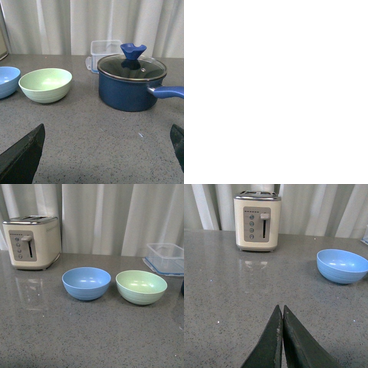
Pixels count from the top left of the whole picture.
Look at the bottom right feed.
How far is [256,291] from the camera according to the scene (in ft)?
1.225

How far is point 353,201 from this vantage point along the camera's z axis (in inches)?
28.00

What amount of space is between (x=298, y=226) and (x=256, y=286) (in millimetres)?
512

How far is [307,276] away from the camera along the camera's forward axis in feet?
1.488

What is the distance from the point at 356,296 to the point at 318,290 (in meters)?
0.092

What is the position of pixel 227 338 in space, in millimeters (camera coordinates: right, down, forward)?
(-82, 107, 253)

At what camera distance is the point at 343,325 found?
301mm

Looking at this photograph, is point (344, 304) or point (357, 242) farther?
point (357, 242)

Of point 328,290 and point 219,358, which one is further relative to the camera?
point 328,290

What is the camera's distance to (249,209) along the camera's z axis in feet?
1.566

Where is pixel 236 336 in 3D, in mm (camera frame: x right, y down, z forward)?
(-68, 104, 259)

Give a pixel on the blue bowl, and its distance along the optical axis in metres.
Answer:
(343, 266), 0.495 metres

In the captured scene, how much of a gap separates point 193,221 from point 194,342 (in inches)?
27.92

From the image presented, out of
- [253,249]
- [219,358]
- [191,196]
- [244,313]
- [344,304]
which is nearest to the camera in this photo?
[219,358]

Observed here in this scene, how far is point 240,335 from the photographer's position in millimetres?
261

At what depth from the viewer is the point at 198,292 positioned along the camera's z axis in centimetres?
35.3

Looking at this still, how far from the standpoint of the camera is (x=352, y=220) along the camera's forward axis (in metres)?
0.761

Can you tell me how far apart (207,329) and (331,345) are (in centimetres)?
21.8
